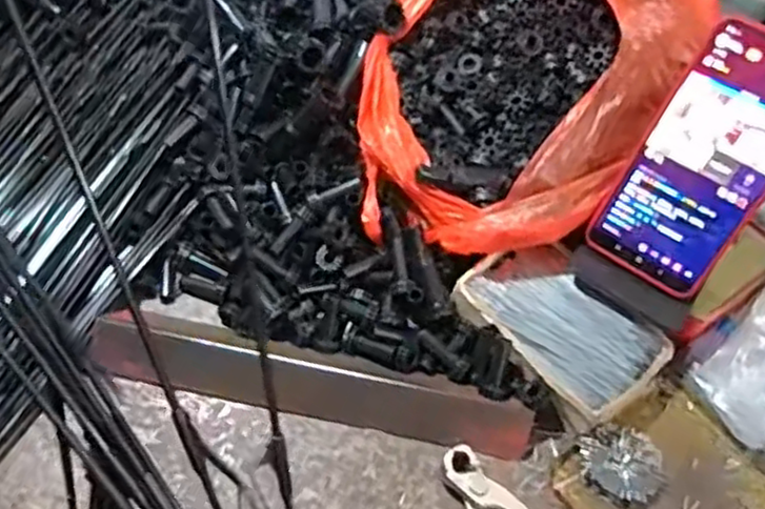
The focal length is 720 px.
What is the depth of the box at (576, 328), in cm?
48.8
